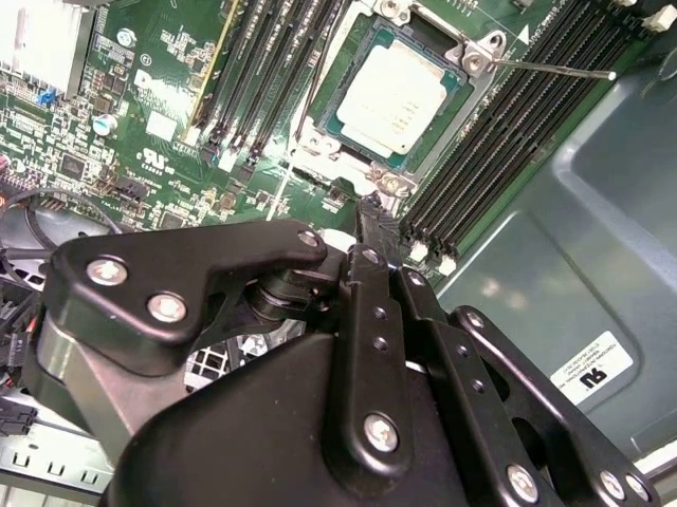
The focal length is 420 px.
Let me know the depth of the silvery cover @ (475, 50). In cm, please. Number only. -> 19.0
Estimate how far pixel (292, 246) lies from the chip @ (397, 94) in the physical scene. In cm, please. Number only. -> 12.3
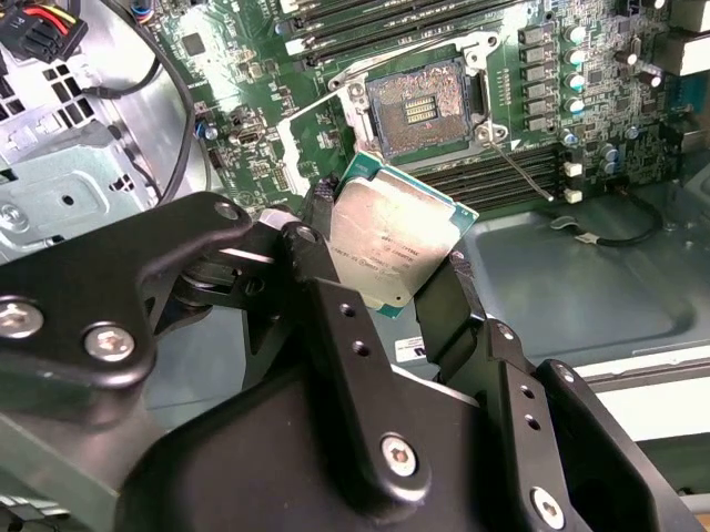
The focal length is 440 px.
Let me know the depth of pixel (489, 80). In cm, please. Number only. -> 26.4
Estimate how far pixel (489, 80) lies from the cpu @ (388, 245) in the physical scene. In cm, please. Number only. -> 17.1
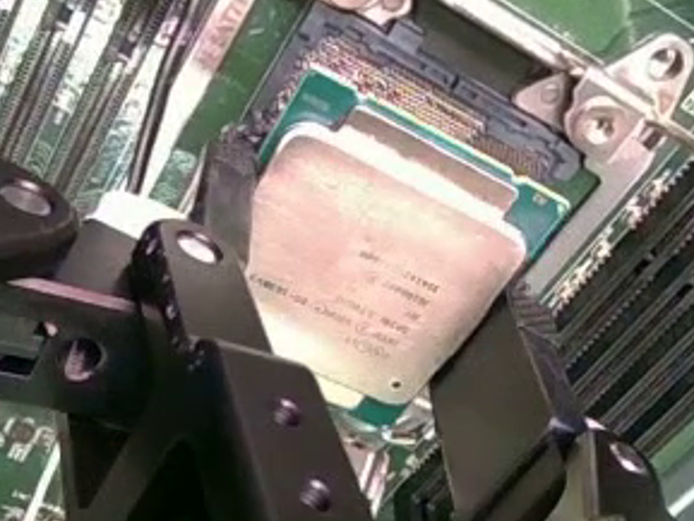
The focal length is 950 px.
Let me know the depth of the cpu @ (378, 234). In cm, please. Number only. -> 14.4
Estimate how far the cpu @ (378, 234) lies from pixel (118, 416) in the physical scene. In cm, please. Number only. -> 5.3
